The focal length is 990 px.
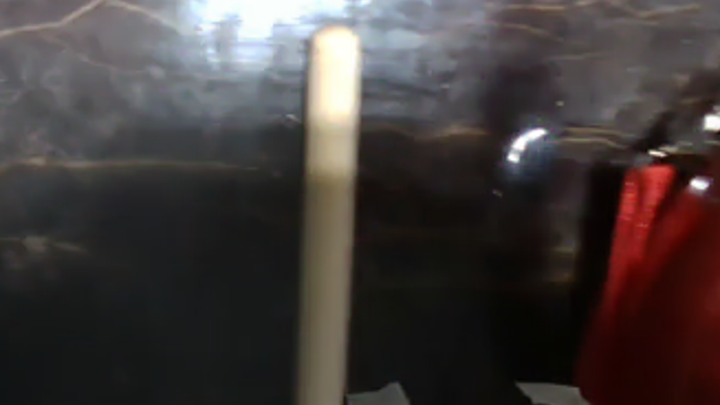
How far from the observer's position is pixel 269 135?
300mm

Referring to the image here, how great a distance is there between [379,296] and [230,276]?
0.05 meters

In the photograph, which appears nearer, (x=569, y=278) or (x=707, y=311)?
(x=707, y=311)

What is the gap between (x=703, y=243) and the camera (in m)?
0.26

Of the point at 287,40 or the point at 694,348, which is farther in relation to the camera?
the point at 287,40

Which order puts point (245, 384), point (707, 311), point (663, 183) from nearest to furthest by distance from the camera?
point (707, 311) < point (663, 183) < point (245, 384)

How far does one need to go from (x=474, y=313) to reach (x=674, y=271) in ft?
0.23

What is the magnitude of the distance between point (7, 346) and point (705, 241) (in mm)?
201

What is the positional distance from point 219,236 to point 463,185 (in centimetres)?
7.7

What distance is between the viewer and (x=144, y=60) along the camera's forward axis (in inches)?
11.47

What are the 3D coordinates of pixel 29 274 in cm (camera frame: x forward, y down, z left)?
(29.6, 2.2, 10.0)

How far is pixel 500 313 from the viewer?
1.044ft

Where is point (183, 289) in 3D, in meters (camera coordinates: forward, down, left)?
(0.303, 0.027, 0.054)

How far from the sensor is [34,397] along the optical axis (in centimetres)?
30.1

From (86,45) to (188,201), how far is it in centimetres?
5.5

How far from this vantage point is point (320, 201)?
0.984 ft

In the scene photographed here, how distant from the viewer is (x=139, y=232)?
299 mm

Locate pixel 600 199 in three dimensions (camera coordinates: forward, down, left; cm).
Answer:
(31.7, -0.1, -7.4)

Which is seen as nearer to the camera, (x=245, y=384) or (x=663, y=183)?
(x=663, y=183)

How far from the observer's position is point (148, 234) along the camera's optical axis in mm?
299

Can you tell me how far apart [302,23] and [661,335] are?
133 millimetres

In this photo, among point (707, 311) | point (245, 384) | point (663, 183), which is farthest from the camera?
point (245, 384)

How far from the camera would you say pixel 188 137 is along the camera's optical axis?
0.973ft
